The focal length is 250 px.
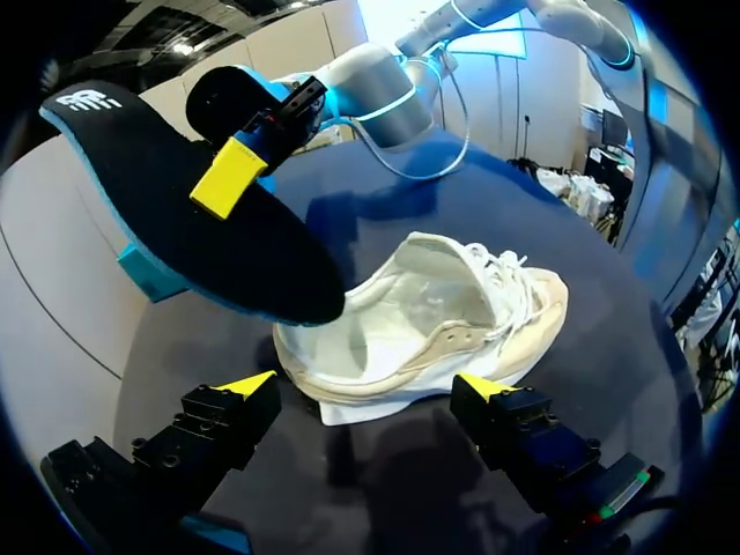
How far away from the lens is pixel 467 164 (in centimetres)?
54.5

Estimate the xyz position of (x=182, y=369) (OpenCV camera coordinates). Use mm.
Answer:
(-279, 129, 273)

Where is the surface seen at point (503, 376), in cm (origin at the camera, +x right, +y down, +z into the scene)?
(12.0, 8.2, 18.1)

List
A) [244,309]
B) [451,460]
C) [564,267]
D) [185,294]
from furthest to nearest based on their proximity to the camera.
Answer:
[185,294] > [564,267] > [451,460] > [244,309]

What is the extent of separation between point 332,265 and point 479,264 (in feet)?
0.287

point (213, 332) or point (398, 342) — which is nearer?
point (398, 342)

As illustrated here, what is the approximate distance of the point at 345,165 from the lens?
65.5cm

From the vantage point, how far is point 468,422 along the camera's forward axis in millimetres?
88

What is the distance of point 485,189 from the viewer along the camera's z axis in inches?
17.59

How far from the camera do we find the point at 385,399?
175 millimetres

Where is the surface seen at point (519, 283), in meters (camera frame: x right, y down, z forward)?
(0.126, 0.000, 0.175)

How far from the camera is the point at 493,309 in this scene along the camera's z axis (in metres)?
0.128

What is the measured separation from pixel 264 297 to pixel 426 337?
17.1cm

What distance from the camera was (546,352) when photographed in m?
0.208

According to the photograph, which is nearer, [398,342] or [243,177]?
[243,177]

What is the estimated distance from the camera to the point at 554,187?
1628mm

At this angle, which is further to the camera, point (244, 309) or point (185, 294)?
point (185, 294)

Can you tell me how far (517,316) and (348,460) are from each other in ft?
0.628

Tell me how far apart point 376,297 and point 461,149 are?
26.02 inches

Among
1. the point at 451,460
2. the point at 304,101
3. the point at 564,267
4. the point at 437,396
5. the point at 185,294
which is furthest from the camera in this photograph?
the point at 185,294

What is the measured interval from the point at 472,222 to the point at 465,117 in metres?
2.028

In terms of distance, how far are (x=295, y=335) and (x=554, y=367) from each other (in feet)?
0.842

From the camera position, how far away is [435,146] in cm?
67.6
